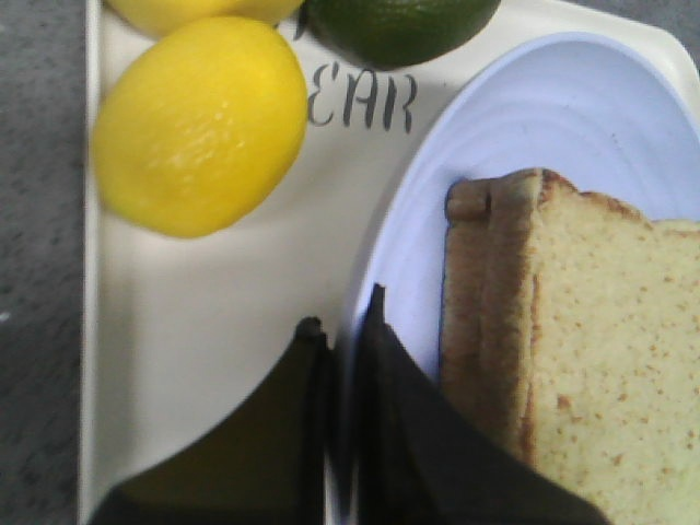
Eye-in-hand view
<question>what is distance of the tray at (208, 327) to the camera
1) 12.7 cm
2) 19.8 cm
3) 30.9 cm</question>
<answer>2)</answer>
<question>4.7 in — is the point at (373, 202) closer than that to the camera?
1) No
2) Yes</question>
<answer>1)</answer>
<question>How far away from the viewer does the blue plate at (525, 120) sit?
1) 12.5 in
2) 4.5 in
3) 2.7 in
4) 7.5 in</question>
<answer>4)</answer>
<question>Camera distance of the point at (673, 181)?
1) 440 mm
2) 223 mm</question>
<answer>2)</answer>
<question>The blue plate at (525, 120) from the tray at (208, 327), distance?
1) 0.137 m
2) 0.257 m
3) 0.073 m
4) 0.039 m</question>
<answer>1)</answer>
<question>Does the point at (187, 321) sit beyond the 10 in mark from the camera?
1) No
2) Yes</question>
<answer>1)</answer>
